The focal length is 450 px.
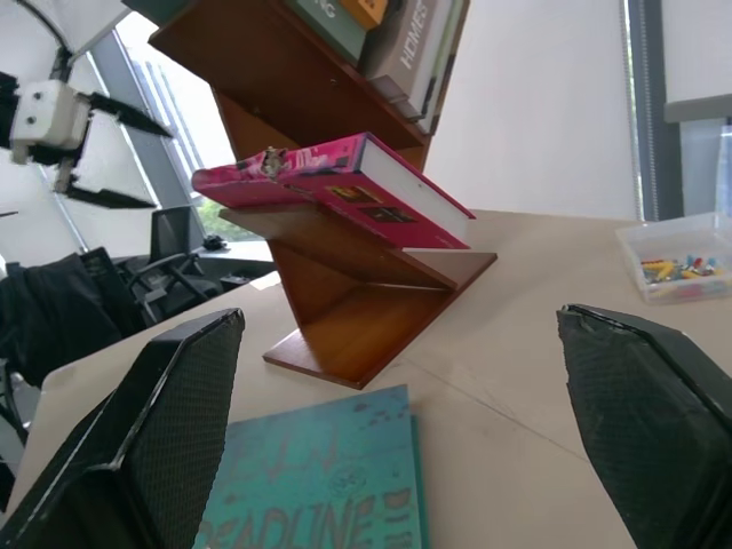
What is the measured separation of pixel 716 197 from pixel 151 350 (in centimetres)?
88.5

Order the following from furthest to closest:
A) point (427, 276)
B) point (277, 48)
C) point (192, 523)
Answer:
1. point (427, 276)
2. point (277, 48)
3. point (192, 523)

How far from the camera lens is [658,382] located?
67mm

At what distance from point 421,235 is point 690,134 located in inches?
21.76

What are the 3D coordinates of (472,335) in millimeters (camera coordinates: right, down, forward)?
(108, 58, 431)

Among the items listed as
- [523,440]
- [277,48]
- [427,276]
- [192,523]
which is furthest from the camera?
[427,276]

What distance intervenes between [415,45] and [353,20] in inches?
2.82

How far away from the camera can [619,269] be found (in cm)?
45.0

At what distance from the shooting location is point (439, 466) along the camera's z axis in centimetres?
30.0

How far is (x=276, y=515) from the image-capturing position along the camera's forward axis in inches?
10.92

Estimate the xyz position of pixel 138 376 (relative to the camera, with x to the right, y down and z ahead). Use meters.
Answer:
(-0.034, 0.016, 0.069)

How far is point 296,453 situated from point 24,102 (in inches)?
14.97

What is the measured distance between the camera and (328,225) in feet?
1.384

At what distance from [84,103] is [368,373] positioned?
371mm

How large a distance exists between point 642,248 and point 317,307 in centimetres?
36.6

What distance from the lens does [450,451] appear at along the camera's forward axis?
31.0 centimetres

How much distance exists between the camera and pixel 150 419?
0.204 ft

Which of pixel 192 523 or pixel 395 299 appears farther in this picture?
pixel 395 299

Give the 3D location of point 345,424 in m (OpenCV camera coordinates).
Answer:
(-0.011, 0.111, 0.333)

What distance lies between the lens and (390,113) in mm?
441

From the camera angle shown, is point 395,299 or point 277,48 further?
point 395,299

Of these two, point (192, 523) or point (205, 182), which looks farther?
point (205, 182)

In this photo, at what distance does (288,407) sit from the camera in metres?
0.426
